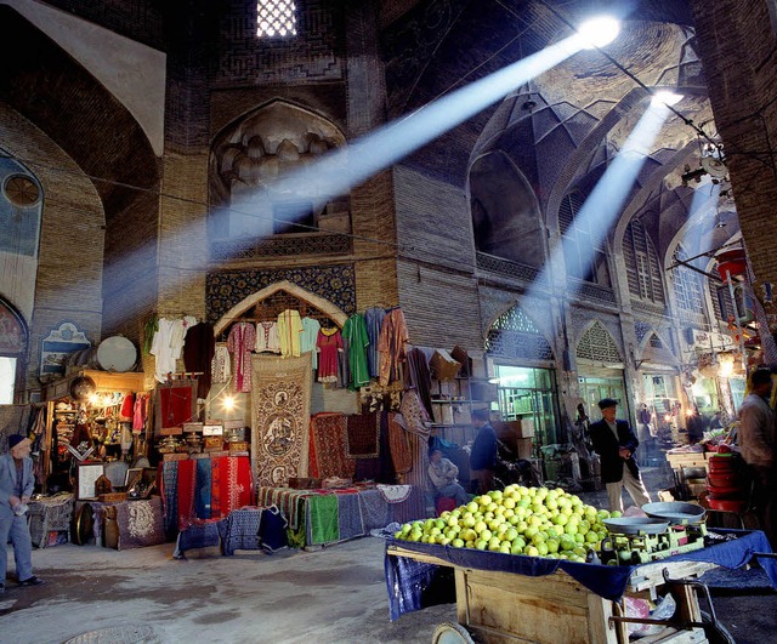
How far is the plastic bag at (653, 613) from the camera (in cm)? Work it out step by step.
Edges: (624, 607), (675, 607)
Physical span ≈ 31.4 cm
Apparent span = 675 - 624 = 51 px
Focal length ≈ 540 px
Depth = focal length × physical span / apparent span = 540 × 31.4 / 51 = 332.5 cm
